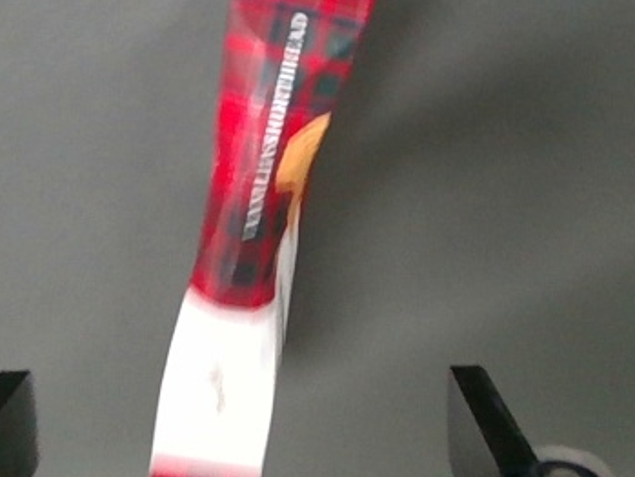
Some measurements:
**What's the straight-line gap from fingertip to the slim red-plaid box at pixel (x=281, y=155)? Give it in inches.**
around 3.2 inches

